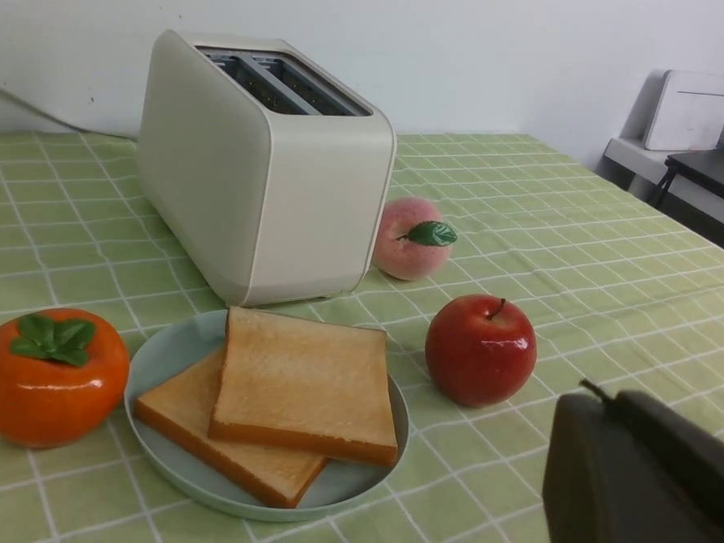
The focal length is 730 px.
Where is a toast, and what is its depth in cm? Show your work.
Position in the image: (304, 379)
Edge pixels: (221, 372), (389, 399)
Apparent size = √((389 − 221)² + (399 − 372)²) = 170 px
Physical size ≈ 10.9 cm
Distance = focal length × physical size ÷ apparent size = 730 × 10.9 ÷ 170 = 46.8 cm
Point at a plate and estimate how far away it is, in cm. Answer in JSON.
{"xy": [189, 339], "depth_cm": 51.3}
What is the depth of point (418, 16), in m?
0.968
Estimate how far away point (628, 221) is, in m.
0.981
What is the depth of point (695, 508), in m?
0.087
